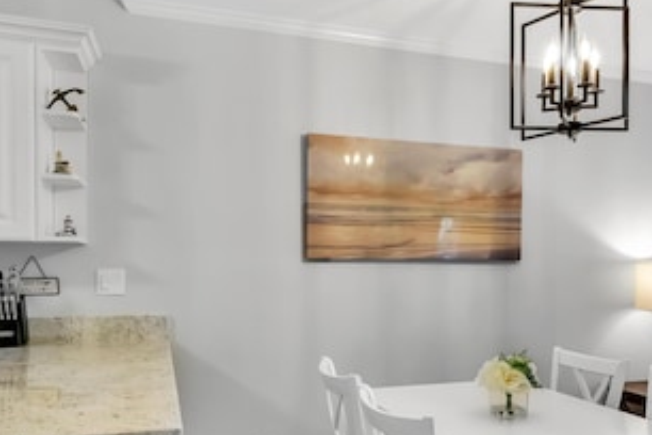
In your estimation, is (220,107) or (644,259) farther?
(644,259)

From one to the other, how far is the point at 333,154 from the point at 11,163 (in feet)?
4.54

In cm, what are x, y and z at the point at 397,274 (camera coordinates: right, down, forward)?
(37, 30, 332)

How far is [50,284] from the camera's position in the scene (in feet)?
9.42

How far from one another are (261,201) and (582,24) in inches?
69.6

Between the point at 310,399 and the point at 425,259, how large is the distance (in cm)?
92

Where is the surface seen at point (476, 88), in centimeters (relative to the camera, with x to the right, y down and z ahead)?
(81, -67, 354)

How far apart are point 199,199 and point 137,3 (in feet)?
2.91

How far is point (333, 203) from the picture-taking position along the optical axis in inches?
127

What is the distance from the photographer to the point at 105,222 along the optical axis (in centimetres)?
296

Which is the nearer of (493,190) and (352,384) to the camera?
(352,384)

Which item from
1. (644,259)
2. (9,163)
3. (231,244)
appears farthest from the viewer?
(644,259)

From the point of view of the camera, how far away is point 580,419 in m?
2.03

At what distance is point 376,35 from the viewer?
3.35 m

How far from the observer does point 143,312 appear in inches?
117

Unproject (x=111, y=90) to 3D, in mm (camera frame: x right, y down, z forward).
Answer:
(-932, -540, 3019)

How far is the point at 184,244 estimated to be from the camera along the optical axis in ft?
10.0

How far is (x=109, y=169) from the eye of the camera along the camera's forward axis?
2986 millimetres

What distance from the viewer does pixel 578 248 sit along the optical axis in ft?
12.0

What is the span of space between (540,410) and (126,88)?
2211 millimetres

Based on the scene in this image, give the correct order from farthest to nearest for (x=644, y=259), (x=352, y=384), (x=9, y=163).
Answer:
(x=644, y=259) → (x=9, y=163) → (x=352, y=384)

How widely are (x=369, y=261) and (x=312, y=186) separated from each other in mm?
471
